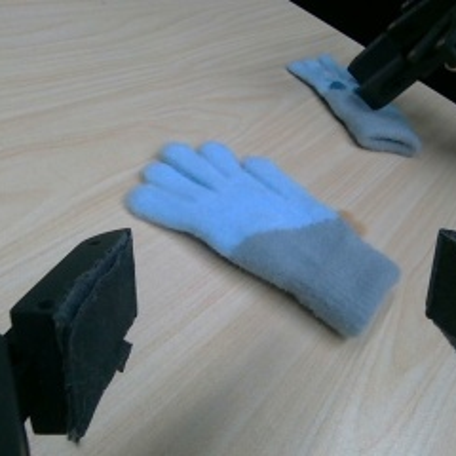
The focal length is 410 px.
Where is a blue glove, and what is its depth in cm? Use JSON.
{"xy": [217, 198], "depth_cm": 20.4}
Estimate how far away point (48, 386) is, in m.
0.07
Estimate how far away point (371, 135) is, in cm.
30.1
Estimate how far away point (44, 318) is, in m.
0.06
